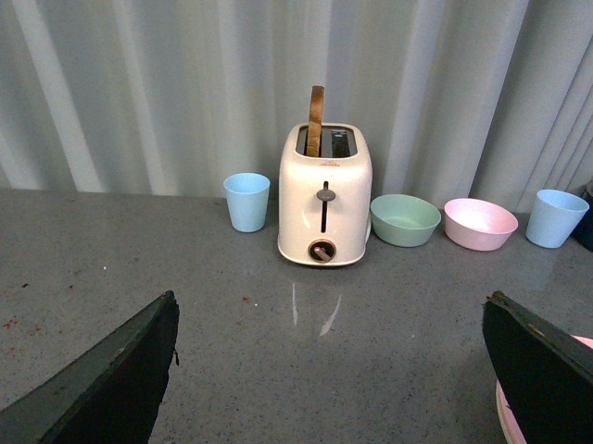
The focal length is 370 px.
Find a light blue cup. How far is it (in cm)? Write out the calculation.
Position in the image: (250, 216)
Edges: (246, 173), (246, 231)
Size in the image = 231 − 173 = 58 px
Real size ≈ 10.6 cm
Distance = focal length × real size ÷ size in the image = 370 × 10.6 ÷ 58 = 67.6 cm
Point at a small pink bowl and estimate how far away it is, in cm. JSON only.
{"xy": [474, 216], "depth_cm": 68.5}
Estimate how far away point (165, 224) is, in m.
0.663
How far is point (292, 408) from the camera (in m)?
0.368
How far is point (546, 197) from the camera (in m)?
0.649
